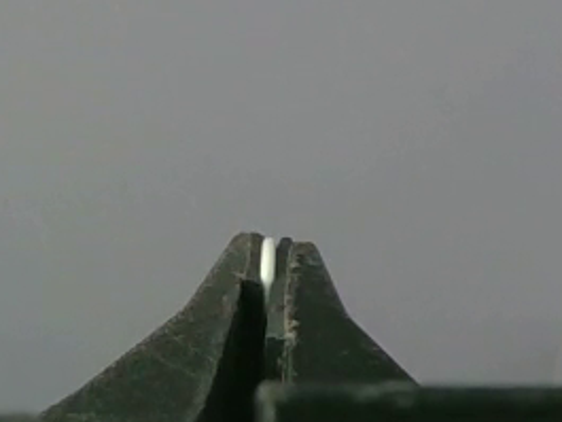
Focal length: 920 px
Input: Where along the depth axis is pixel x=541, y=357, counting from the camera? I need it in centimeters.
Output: I'd say 71.4 centimeters.
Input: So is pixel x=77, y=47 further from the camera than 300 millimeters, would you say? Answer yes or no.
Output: yes
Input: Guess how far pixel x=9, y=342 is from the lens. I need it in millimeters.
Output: About 637 millimeters from the camera.
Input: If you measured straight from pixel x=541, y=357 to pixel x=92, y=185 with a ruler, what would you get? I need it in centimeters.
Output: The distance is about 37.4 centimeters.
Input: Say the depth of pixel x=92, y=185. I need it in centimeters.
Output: Pixel x=92, y=185 sits about 55.9 centimeters away.
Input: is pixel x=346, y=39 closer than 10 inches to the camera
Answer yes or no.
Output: no
